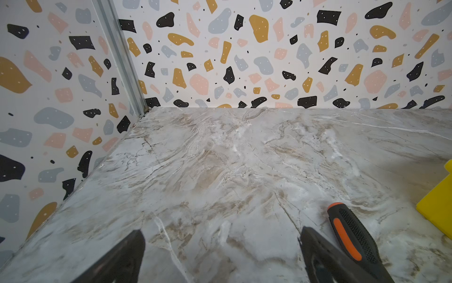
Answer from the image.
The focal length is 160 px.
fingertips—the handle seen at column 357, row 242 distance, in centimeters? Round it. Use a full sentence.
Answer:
Distance from the claw tips to the handle seen at column 357, row 242 is estimated at 16 centimeters.
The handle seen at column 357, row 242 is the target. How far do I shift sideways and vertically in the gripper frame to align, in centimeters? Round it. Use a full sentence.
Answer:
To center the handle seen at column 357, row 242 on the tool axis, the gripper moves 14 centimeters right and 7 centimeters down.
